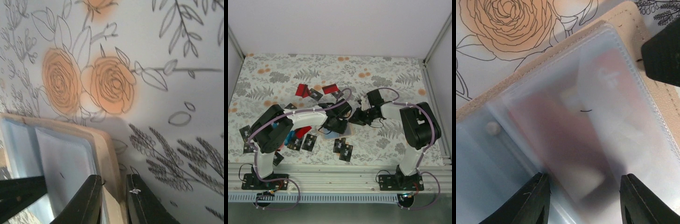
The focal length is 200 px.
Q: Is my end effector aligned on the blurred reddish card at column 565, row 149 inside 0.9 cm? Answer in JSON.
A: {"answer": false}
